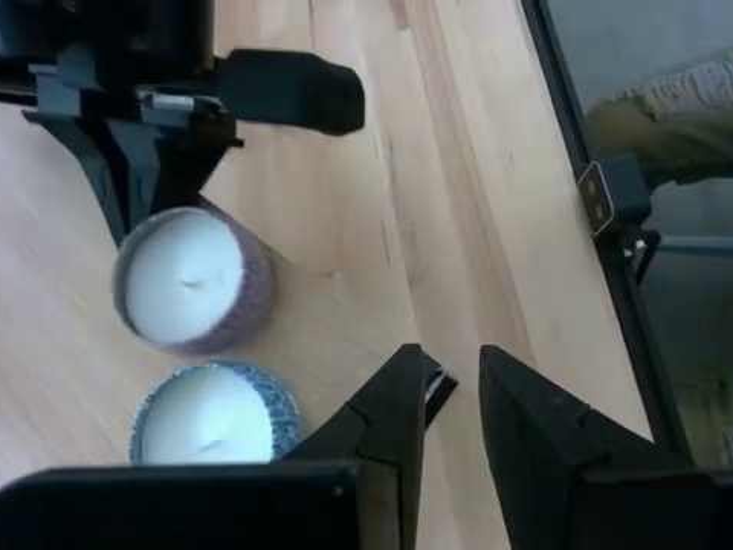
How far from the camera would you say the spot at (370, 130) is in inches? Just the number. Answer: 16.0
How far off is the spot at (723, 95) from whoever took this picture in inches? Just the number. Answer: 22.1
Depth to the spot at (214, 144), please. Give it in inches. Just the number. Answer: 9.2
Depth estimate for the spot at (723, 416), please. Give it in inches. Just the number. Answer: 21.3
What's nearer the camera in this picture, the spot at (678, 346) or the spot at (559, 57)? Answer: spot at (559, 57)
